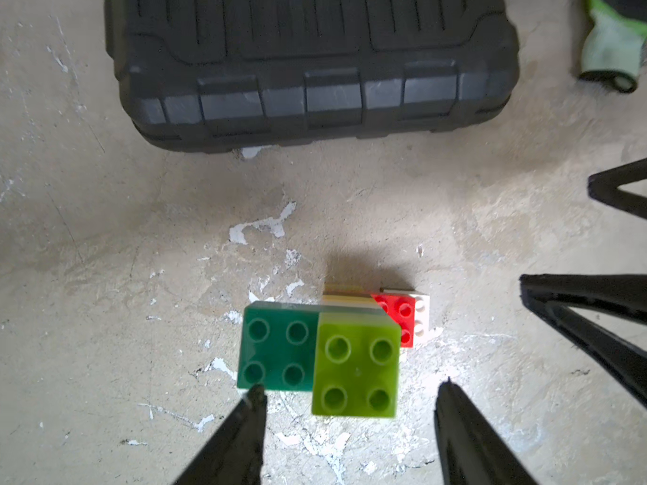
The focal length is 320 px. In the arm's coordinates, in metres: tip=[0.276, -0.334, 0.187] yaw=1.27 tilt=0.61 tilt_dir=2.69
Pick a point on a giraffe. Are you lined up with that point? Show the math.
Giraffe: pixel (340, 358)
Spot straight below the gripper: (354, 382)
Error right in the picture ~ -0.006 m
Error up in the picture ~ 0.008 m
Picture right, in the arm's axes = (cos(yaw), sin(yaw)) = (cos(1.27), sin(1.27)) = (0.296, 0.955)
Picture up, in the arm's axes = (-sin(yaw), cos(yaw)) = (-0.955, 0.296)
Move = error right * picture right + error up * picture up = -0.006 * (0.296, 0.955) + 0.008 * (-0.955, 0.296) = (-0.009, -0.003) m
New position = tip + move = (0.276, -0.334) + (-0.009, -0.003) = (0.267, -0.337) m
Length of the move = sqrt((-0.009)**2 + (-0.003)**2) = 0.009 m
Lined up (within 0.02 m)? 0.009 < 0.02, so yes
